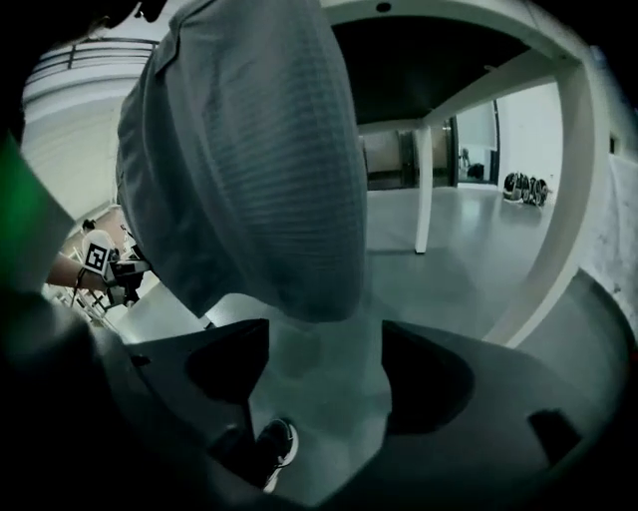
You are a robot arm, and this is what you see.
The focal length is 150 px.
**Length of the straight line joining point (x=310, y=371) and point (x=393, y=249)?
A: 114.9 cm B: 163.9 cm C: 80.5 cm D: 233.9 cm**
C

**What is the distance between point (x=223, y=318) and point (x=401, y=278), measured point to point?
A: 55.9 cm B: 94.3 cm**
B

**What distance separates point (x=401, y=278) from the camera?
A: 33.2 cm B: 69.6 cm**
B

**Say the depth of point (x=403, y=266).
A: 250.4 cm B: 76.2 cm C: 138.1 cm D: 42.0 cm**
B

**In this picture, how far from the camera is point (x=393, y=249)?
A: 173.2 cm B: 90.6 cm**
B

